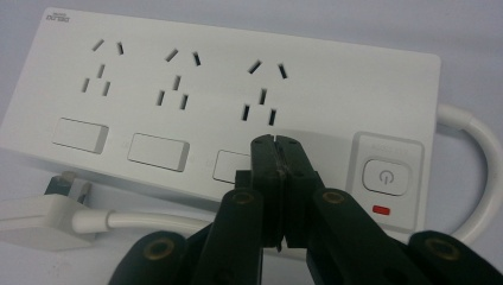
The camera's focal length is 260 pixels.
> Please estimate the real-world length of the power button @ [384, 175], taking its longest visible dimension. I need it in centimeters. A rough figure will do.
2 centimeters
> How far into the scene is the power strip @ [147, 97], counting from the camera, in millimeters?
129 millimeters
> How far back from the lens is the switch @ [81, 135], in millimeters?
130 millimeters
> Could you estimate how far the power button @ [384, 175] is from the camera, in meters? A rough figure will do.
0.11 meters
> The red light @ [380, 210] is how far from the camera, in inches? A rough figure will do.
4 inches
